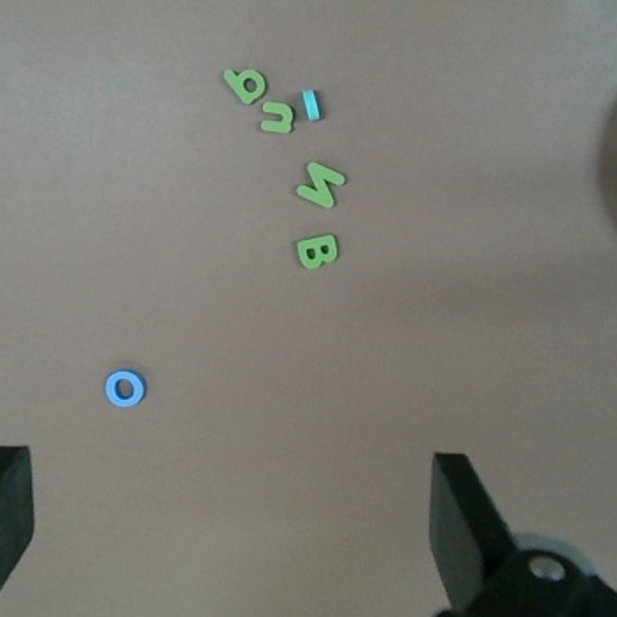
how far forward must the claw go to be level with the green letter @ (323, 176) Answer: 39.3 centimetres.
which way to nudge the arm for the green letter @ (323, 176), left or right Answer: Right.
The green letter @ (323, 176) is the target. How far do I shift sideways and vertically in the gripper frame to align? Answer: Right 4.8 centimetres, then up 7.0 centimetres.
